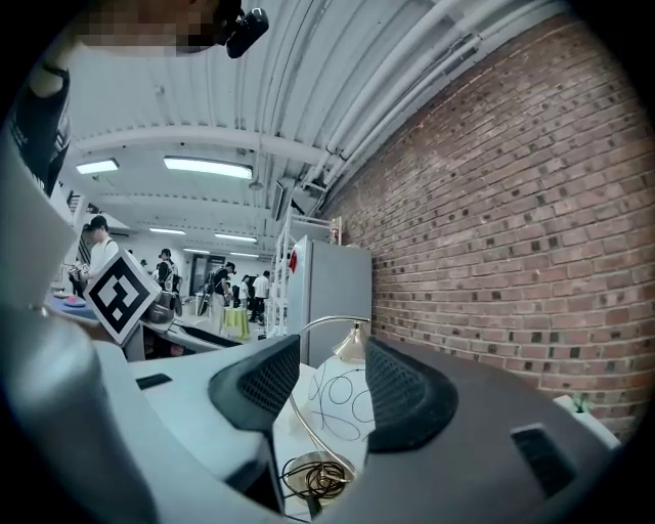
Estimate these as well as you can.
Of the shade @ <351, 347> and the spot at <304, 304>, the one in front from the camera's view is the shade @ <351, 347>.
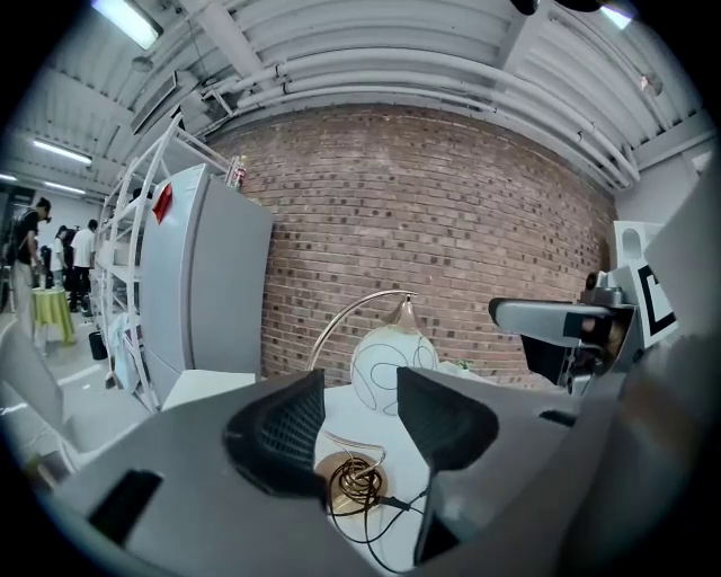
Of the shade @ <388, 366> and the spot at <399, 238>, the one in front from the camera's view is the shade @ <388, 366>.
